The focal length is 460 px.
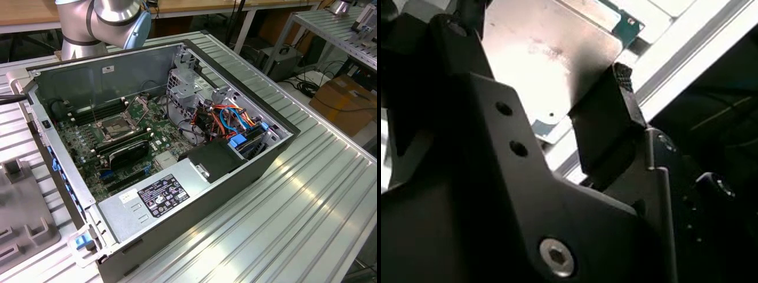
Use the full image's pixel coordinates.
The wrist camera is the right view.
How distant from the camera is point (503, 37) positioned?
146 millimetres

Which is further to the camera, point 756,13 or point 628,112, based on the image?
point 756,13

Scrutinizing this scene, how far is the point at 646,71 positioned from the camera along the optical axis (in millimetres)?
245

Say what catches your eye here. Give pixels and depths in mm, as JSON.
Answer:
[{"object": "cpu", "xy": [543, 16], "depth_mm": 146}]

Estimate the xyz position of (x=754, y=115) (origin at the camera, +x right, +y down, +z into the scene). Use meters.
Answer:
(0.562, -0.079, 1.484)

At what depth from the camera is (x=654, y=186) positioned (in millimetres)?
111

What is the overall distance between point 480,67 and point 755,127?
1540mm

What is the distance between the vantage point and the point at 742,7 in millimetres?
228

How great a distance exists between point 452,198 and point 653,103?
0.644 ft

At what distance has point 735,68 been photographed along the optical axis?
132.3cm

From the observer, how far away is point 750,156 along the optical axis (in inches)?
64.43

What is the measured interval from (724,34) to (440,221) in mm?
202

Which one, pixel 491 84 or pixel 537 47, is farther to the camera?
pixel 537 47

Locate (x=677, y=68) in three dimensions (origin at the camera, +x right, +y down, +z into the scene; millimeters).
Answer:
(55, -38, 246)

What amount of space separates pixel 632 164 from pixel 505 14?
0.201ft

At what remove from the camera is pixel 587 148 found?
0.153 metres

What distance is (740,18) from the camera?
232 mm

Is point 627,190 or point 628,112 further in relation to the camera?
point 628,112
